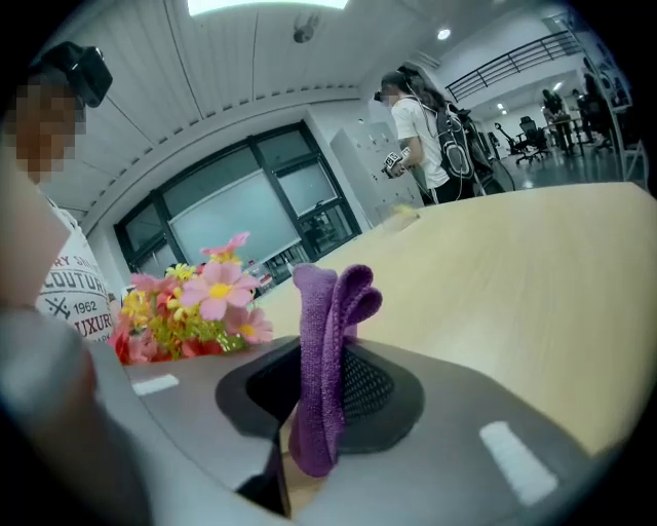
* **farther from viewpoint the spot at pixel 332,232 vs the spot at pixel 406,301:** The spot at pixel 332,232.
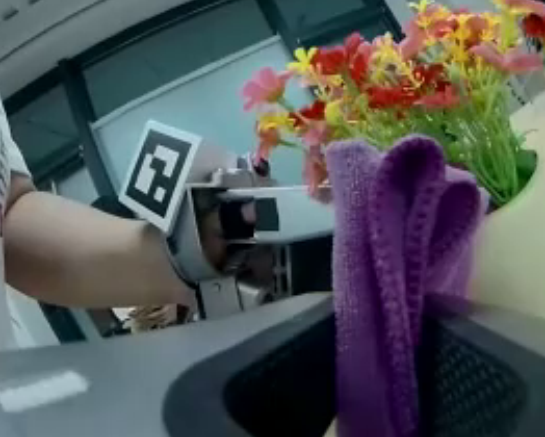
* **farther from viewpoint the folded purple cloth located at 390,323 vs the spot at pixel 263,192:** The spot at pixel 263,192.
